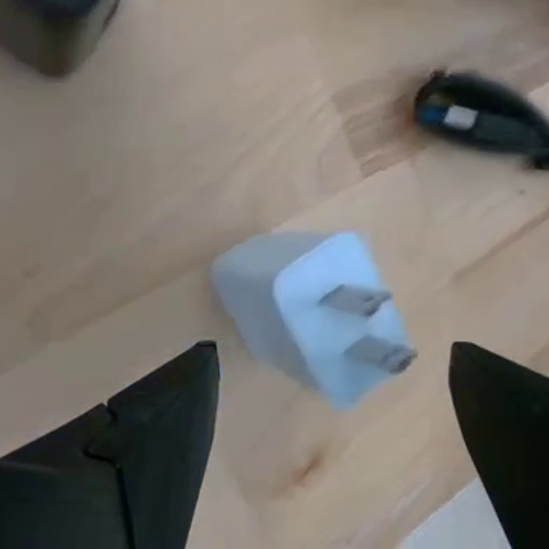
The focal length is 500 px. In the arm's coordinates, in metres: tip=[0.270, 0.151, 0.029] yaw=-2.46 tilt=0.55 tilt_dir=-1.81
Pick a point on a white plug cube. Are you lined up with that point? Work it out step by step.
White plug cube: at (305, 298)
Where the gripper would land: (333, 361)
Offset right in the picture ≈ -0.010 m
Offset up in the picture ≈ 0.015 m
Picture right, in the arm's axes = (cos(yaw), sin(yaw)) = (cos(-2.46), sin(-2.46)) = (-0.777, -0.630)
Picture up, in the arm's axes = (-sin(yaw), cos(yaw)) = (0.630, -0.777)
Move = offset right · picture right + offset up · picture up = -0.010 · (-0.777, -0.630) + 0.015 · (0.630, -0.777) = (0.017, -0.005) m
Target = tip + move = (0.270, 0.151) + (0.017, -0.005) = (0.287, 0.146) m
Distance to move = √(0.017² + (-0.005)²) = 0.018 m
Lined up (within 0.02 m)? 0.018 < 0.02, so yes
